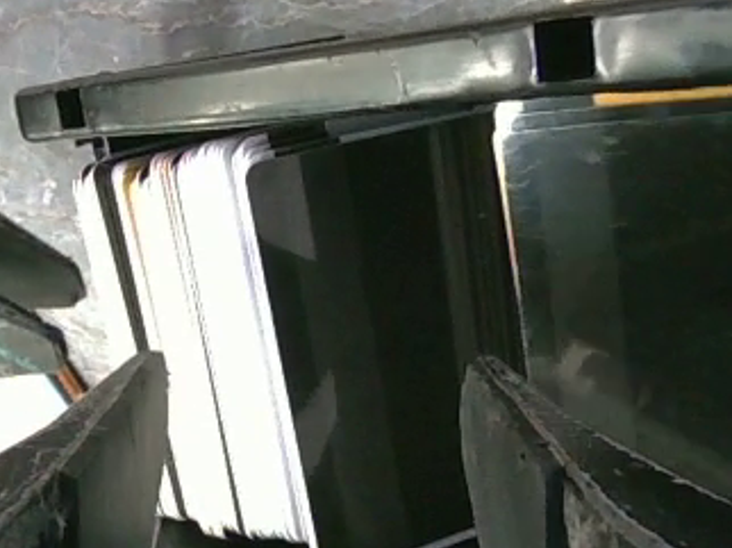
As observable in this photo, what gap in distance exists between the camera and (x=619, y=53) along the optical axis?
0.341 ft

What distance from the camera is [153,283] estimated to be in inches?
7.22

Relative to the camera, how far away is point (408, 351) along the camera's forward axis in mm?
174

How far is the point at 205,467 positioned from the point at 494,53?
0.120 m

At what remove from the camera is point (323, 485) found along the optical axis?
17.6 centimetres

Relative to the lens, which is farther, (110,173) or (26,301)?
(26,301)

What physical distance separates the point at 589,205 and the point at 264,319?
6.3cm

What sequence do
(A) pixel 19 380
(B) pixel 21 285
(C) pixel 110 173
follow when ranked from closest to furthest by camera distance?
(C) pixel 110 173 < (B) pixel 21 285 < (A) pixel 19 380

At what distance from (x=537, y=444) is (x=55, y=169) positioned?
22.7 cm

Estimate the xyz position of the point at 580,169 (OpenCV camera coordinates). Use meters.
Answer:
(0.033, -0.016, 0.139)

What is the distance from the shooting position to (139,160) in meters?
0.177

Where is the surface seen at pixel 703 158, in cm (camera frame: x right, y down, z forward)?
(4.7, -1.6, 12.5)

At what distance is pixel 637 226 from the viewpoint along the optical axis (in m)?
0.135

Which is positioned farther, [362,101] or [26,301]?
[26,301]

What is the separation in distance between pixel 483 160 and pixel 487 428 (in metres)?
0.059

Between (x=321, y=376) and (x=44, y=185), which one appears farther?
(x=44, y=185)

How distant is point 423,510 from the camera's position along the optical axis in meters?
0.184

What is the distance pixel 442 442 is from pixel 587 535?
0.099m

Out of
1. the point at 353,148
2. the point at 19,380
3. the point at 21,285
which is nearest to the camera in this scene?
the point at 353,148

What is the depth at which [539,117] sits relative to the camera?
141 mm

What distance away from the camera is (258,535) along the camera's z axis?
19.1 centimetres

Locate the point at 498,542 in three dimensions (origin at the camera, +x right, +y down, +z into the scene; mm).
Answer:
(18, 37, 122)

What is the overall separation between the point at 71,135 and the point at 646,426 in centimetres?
11.0
